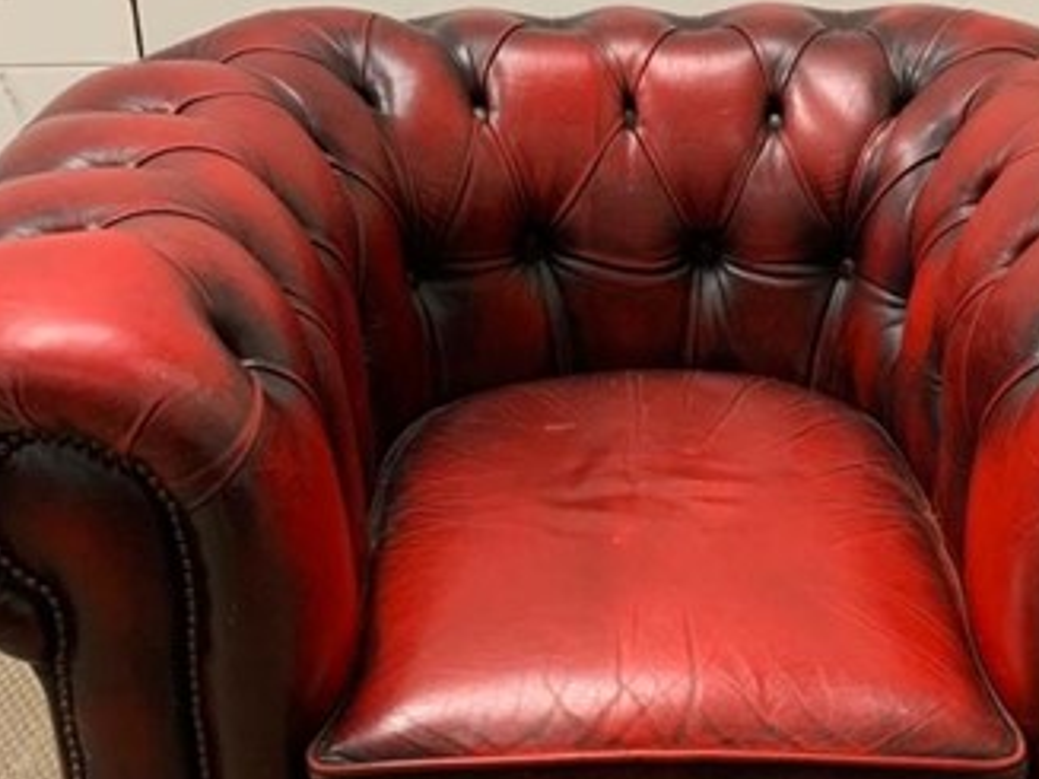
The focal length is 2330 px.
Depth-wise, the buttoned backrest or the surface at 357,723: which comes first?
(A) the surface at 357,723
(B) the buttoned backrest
(A) the surface at 357,723
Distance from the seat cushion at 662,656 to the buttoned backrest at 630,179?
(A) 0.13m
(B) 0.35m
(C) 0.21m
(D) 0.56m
(D) 0.56m
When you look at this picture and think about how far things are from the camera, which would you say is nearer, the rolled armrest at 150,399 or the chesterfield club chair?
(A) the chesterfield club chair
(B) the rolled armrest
(B) the rolled armrest
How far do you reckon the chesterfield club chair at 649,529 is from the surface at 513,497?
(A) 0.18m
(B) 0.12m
(B) 0.12m
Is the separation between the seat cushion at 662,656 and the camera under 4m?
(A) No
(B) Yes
(B) Yes
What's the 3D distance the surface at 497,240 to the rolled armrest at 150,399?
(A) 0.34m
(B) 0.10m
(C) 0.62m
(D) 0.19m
(C) 0.62m
